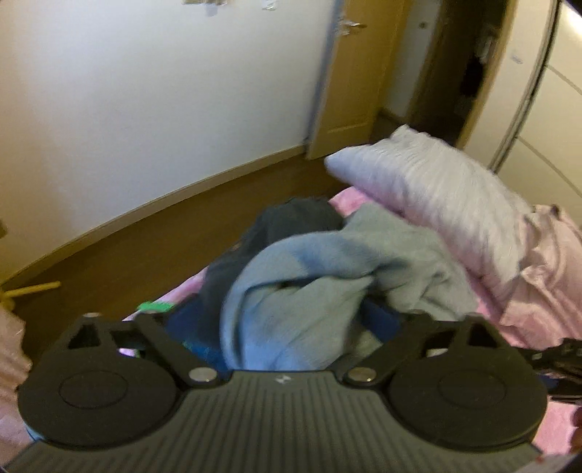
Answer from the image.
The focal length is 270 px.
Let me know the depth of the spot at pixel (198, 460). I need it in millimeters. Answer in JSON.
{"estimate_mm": 35}
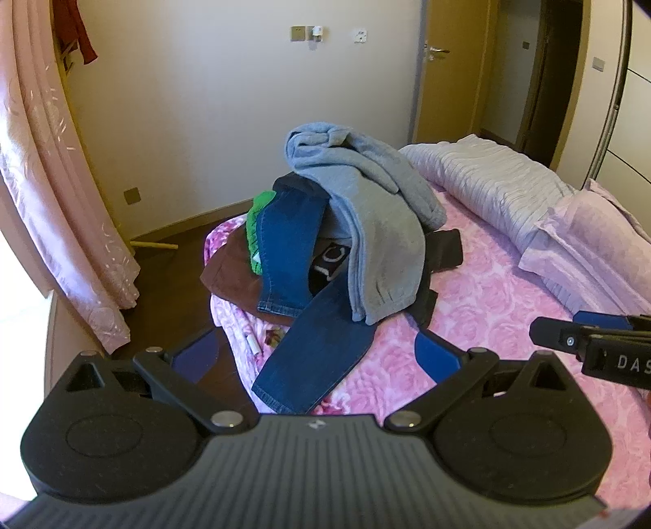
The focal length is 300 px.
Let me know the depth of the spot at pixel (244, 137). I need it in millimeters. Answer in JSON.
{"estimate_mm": 1558}
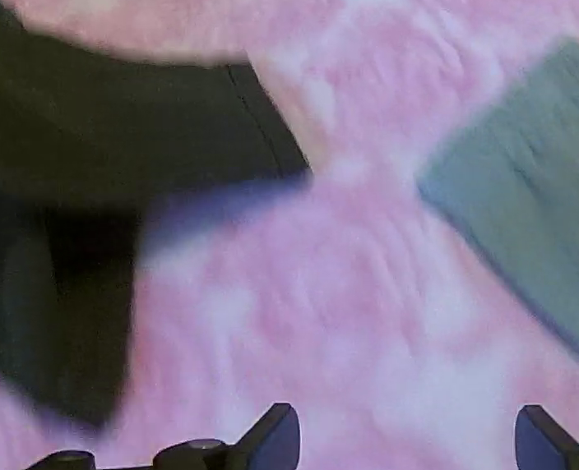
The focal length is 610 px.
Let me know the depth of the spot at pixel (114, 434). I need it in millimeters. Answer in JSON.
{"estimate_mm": 267}
